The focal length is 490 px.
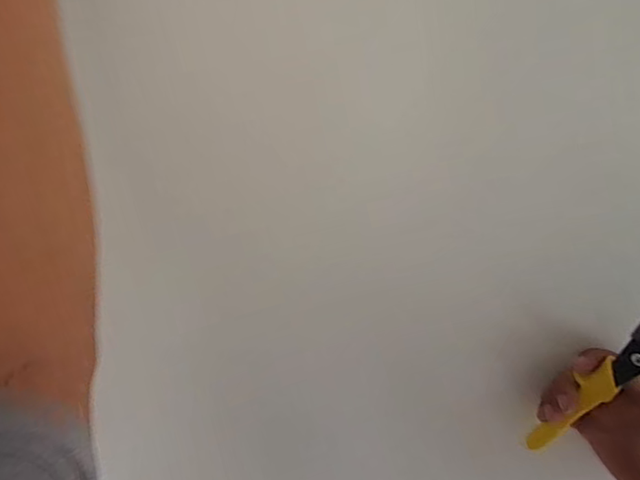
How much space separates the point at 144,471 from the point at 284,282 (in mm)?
236

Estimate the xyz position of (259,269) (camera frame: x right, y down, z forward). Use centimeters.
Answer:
(-6.7, 3.4, 56.7)

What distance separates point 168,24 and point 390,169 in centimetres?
25.4

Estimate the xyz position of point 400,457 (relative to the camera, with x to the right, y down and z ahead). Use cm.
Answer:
(9.2, 24.8, 55.9)

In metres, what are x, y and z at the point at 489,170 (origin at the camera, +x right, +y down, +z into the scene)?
(0.180, -0.073, 0.509)

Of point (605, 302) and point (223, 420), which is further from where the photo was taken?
point (223, 420)

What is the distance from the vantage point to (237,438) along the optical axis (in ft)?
1.831

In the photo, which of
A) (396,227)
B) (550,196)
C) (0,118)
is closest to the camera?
(0,118)

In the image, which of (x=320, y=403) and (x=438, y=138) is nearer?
(x=438, y=138)

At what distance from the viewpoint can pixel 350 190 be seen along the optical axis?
55.3 centimetres

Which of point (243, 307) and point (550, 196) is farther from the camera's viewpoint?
point (243, 307)

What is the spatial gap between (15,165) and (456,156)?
0.394 metres

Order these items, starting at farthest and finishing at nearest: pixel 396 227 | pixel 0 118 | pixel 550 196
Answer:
pixel 396 227
pixel 550 196
pixel 0 118

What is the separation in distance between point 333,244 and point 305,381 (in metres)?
0.162

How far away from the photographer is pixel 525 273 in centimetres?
54.4

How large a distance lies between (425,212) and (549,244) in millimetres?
141

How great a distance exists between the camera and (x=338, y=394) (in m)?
0.578

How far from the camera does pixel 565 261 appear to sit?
1.735 feet

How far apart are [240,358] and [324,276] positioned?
13.2 cm

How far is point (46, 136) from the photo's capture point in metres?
0.265

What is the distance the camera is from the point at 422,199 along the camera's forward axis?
543mm

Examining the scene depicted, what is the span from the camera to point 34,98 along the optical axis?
260 millimetres

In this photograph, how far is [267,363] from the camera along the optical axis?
22.60 inches
